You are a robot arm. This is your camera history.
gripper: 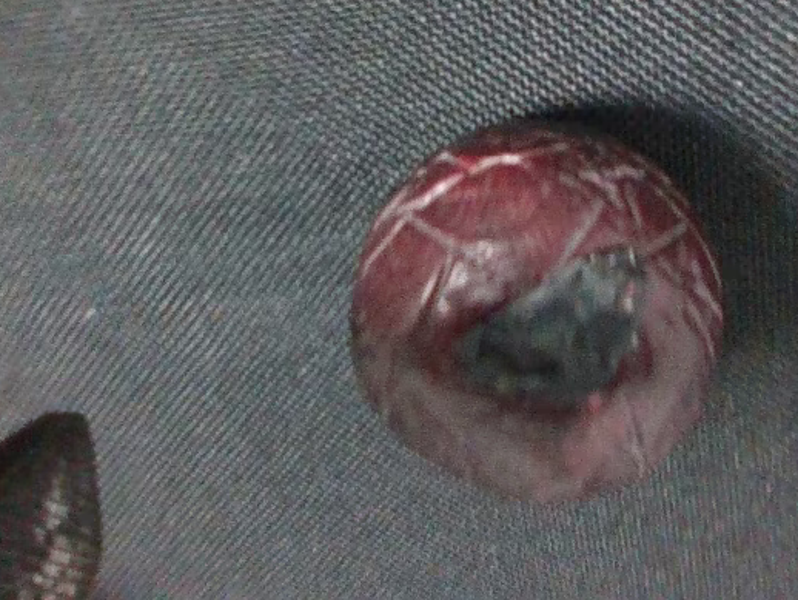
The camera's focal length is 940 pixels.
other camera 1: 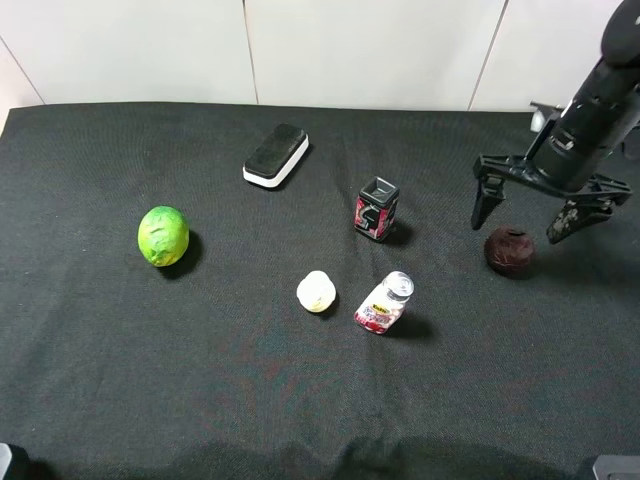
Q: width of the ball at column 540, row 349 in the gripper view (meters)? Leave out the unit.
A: 0.055
